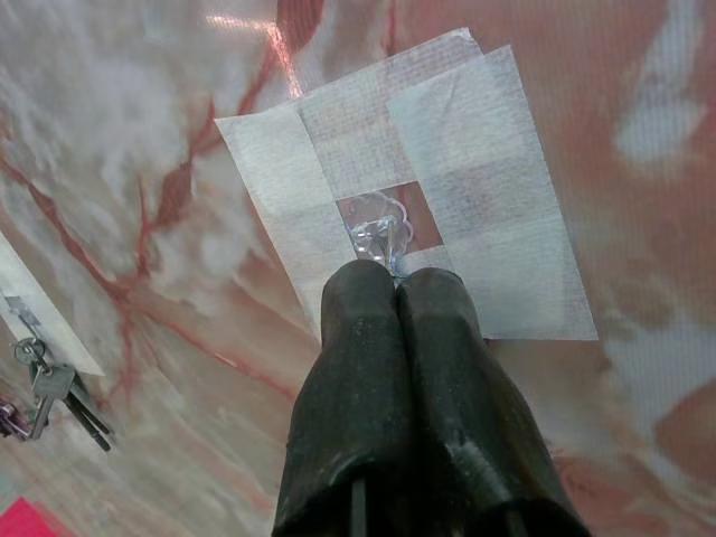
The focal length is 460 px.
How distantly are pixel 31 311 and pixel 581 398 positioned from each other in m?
0.336

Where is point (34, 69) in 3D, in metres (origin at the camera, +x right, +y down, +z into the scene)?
(-0.134, -0.082, 0.184)

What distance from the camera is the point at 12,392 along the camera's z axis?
41.6 centimetres

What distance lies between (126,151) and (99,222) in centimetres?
5.2

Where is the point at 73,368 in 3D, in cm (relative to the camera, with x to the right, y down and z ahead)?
(-20.3, 7.1, 31.6)

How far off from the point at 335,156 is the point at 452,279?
56mm

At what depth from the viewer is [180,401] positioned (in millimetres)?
262

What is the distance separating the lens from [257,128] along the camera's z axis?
14.4 cm

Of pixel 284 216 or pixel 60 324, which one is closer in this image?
pixel 284 216

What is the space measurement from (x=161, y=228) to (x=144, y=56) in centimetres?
7.0

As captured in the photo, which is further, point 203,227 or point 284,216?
point 203,227

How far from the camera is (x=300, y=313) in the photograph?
17.7cm

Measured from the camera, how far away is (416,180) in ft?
0.418

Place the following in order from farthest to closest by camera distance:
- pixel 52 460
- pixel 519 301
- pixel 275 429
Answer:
pixel 52 460, pixel 275 429, pixel 519 301

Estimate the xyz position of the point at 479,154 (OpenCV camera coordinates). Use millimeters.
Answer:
(31, -29, 116)

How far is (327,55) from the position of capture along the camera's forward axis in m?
0.122

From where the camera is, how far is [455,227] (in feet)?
0.422

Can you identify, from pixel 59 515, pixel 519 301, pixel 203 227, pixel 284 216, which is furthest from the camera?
pixel 59 515

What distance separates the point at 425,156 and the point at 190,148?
90mm

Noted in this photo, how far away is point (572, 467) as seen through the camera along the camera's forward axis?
0.497 feet

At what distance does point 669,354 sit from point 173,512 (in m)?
0.388

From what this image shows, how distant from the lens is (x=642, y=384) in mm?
126

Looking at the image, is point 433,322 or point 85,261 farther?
point 85,261
